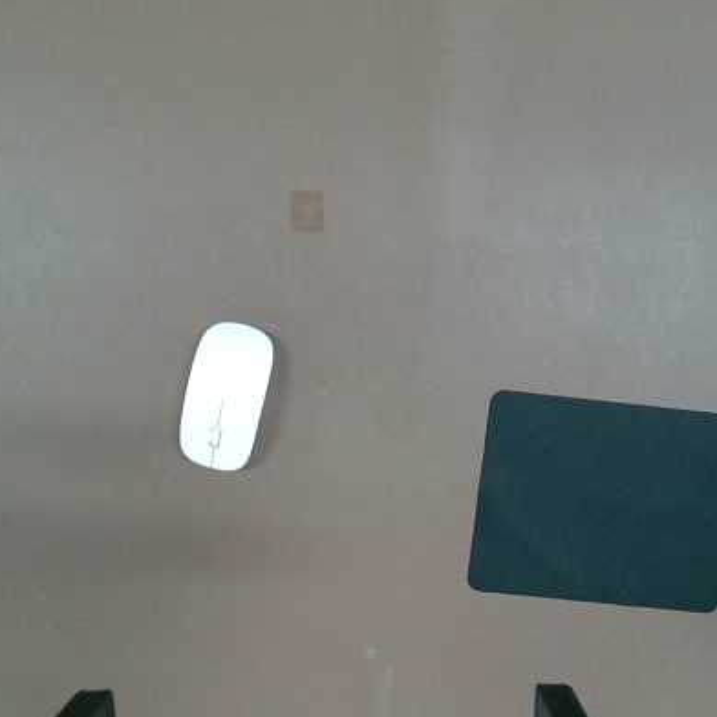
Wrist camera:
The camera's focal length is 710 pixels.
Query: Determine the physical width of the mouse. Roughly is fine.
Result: 58 mm.
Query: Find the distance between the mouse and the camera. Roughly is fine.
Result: 529 mm.
